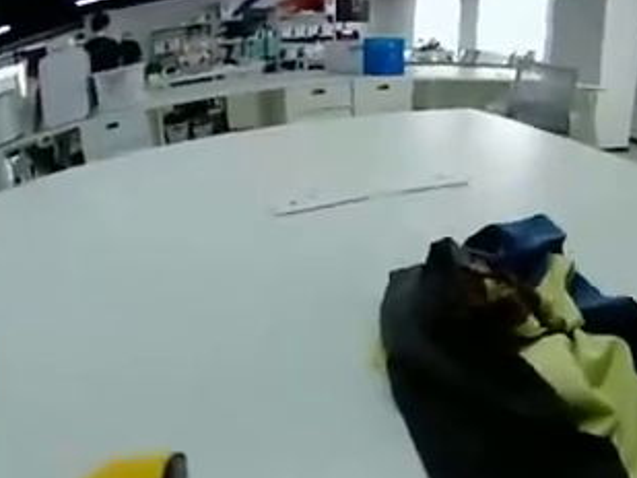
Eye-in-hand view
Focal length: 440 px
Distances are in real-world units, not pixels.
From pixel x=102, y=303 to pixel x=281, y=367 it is 8.8 inches.
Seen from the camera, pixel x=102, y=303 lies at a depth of 15.9 inches.
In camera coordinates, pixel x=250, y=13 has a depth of 222.6 inches.
